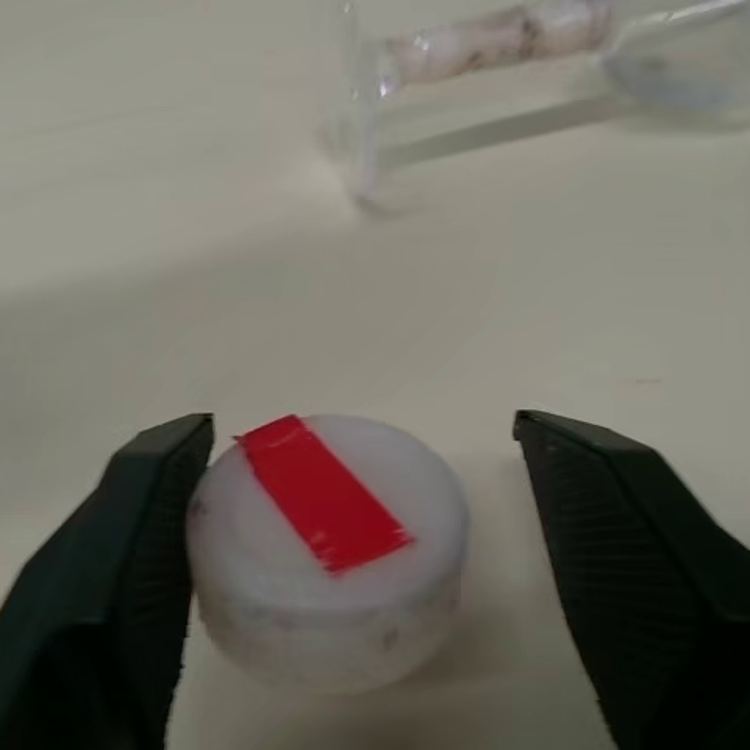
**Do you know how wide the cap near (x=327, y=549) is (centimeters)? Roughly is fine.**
3 cm

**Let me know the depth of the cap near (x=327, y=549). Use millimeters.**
74 mm

